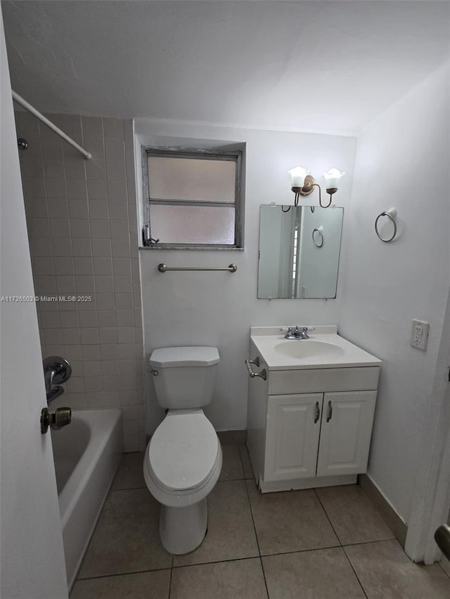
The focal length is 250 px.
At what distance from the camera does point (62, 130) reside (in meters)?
1.38

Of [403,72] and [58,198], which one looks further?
[58,198]

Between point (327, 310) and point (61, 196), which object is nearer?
point (61, 196)

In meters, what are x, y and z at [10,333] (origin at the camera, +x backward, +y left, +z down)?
(-0.53, 0.46, 0.07)

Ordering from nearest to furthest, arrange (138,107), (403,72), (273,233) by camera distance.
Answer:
(403,72) → (138,107) → (273,233)

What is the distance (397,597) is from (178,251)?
1.90 meters

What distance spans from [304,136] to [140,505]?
238cm

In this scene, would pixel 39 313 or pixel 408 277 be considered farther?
pixel 39 313

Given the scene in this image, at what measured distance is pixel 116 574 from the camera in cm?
107

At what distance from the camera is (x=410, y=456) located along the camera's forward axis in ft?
3.84

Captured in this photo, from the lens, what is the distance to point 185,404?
1.56 m

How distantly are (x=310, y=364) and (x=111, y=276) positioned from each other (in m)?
1.28

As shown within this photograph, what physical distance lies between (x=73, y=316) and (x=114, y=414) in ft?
2.29

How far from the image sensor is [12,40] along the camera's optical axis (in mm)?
907

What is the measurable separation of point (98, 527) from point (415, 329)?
6.04 ft

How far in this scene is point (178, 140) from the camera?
59.6 inches

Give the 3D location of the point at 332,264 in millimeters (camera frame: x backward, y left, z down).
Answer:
(-1715, -747, -243)

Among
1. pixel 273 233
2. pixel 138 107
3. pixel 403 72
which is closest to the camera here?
pixel 403 72

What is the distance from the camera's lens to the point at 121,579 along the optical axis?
1.06 m

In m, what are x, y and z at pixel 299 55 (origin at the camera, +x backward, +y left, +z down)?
(-0.95, -0.29, -0.94)

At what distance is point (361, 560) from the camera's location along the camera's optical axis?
3.72ft

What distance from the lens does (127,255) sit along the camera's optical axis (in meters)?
1.52

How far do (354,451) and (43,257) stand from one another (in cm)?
214
